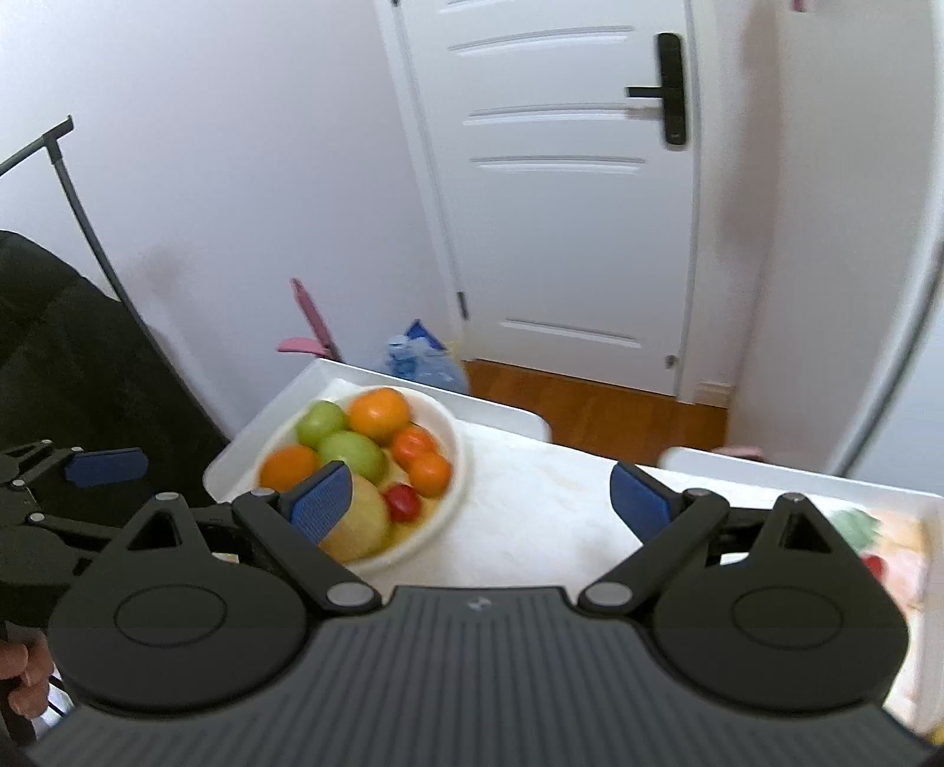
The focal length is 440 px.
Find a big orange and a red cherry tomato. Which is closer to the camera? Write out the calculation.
Big orange: pixel (378, 413), depth ≈ 38.0 cm
Red cherry tomato: pixel (401, 499), depth ≈ 33.0 cm
Compare the depths: 33.0 < 38.0
Closer: red cherry tomato
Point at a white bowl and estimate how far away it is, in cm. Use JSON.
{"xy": [428, 411], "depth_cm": 40.8}
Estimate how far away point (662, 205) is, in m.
1.001
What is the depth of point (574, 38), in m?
0.821
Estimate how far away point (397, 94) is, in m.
1.106
